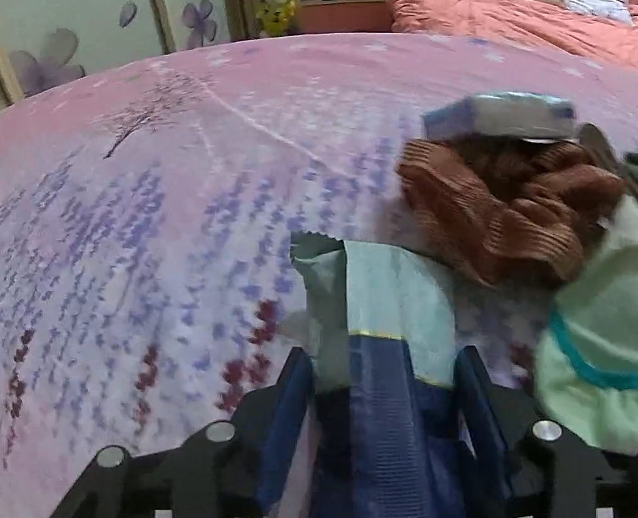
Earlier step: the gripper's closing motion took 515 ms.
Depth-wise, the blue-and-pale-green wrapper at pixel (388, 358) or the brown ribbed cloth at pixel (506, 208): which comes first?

the blue-and-pale-green wrapper

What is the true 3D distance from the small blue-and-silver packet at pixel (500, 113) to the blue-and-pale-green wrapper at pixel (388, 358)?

104 millimetres

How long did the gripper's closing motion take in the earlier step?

515 ms

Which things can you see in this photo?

A blue and pale green wrapper between gripper jaws, a brown ribbed cloth, a small shiny packet, a pale green cloth with teal trim, and a patterned sheet.

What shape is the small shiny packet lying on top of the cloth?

It is roughly rectangular, like a small flat block.

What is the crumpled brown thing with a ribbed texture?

A piece of ribbed cloth

